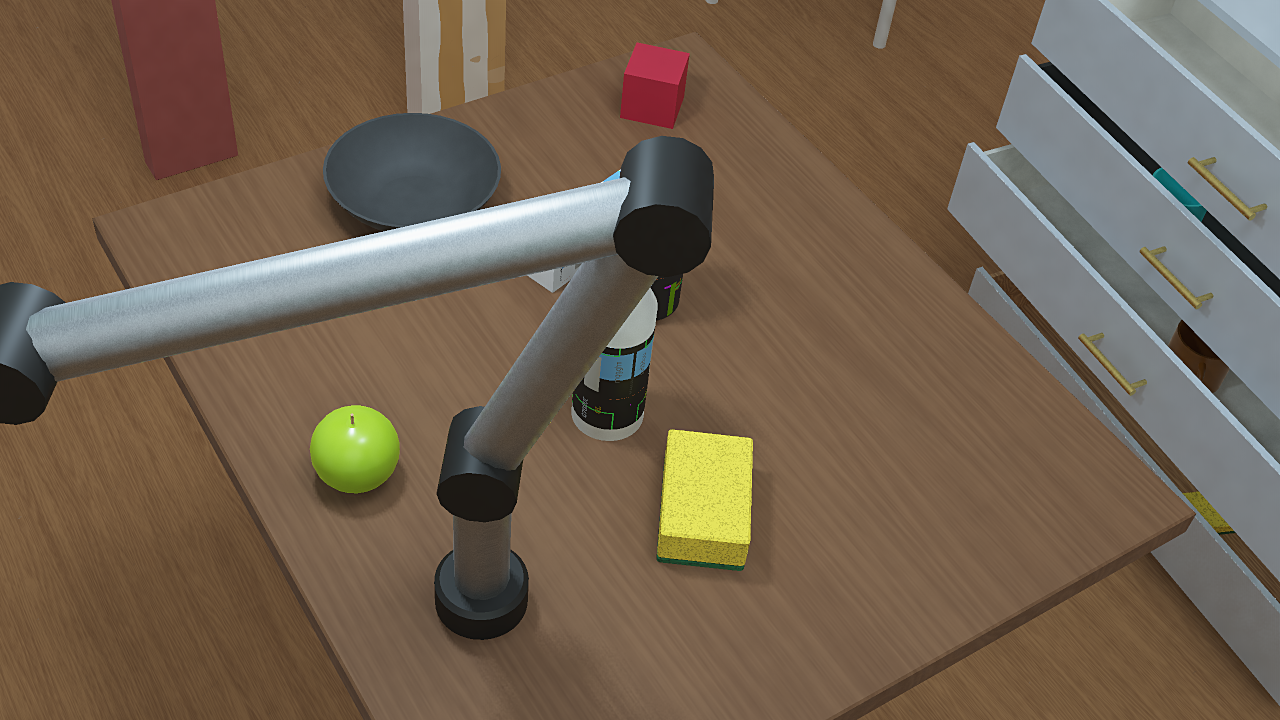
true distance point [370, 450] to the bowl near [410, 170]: 0.40 metres.
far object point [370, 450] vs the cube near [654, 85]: The cube near [654, 85].
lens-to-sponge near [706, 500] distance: 1.17 metres.
